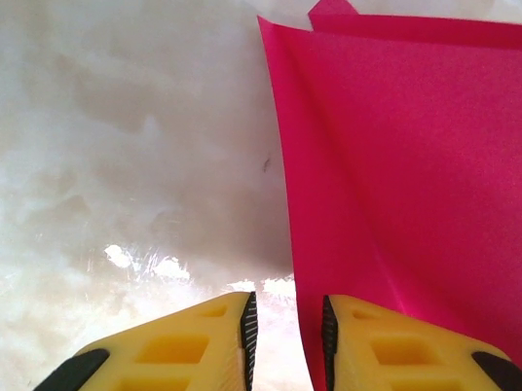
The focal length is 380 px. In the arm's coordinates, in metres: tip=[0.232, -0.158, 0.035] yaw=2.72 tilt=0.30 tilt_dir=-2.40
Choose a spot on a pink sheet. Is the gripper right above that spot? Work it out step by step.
Pink sheet: at (444, 140)
Going straight down, the gripper lands at: (280, 267)
Gap right in the image ~ 0.048 m
Gap up in the image ~ 0.040 m
Image right, in the arm's axes = (cos(yaw), sin(yaw)) = (cos(2.72), sin(2.72)) = (-0.912, 0.409)
Image up, in the arm's axes = (-sin(yaw), cos(yaw)) = (-0.409, -0.912)
Move = gap right * image right + gap up * image up = 0.048 * (-0.912, 0.409) + 0.040 * (-0.409, -0.912) = (-0.060, -0.017) m
New position = tip + move = (0.232, -0.158) + (-0.060, -0.017) = (0.172, -0.175) m
Distance to move = sqrt((-0.060)**2 + (-0.017)**2) = 0.062 m
Lined up (within 0.02 m)? 0.062 >= 0.02, so no
